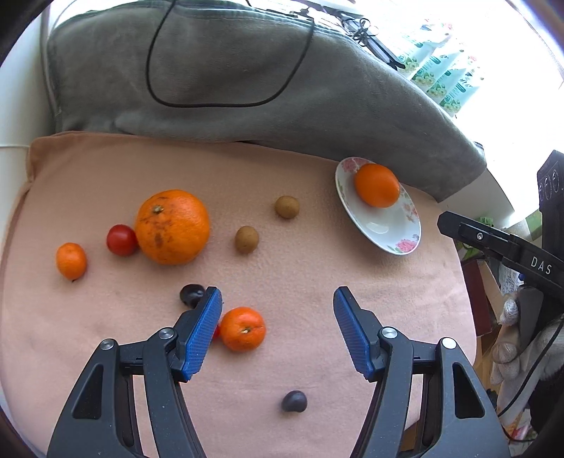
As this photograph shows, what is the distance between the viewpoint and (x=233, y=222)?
23.5 centimetres

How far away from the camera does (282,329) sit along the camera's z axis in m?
0.199

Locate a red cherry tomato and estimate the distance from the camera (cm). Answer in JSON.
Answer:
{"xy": [121, 239], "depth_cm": 16.3}

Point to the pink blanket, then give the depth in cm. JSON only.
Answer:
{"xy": [299, 353], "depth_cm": 19.1}

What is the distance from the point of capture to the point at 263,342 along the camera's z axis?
0.187m

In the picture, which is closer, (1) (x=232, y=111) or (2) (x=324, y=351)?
(2) (x=324, y=351)

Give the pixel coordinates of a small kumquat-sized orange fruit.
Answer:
(71,261)

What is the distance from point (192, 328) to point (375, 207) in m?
0.322

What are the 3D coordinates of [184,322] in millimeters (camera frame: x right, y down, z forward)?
(-41, 39, 84)

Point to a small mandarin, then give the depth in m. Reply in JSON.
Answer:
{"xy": [242, 328], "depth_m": 0.160}

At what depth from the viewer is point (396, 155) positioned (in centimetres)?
31.7

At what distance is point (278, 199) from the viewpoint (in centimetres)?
25.3

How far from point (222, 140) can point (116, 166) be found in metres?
0.147

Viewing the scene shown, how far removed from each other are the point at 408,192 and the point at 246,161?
331 mm

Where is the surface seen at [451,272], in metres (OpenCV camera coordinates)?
(0.371, 0.082, 0.347)

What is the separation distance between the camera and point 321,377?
0.183 metres

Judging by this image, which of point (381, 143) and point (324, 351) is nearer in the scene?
point (324, 351)

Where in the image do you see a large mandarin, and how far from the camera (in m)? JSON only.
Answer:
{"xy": [173, 227], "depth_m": 0.161}

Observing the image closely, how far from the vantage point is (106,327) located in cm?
13.8

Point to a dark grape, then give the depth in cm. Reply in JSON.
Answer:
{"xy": [191, 295], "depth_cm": 17.0}

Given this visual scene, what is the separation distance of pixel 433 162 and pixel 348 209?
23.5 centimetres

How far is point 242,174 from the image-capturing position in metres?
0.267

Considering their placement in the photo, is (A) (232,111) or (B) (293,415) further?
(A) (232,111)
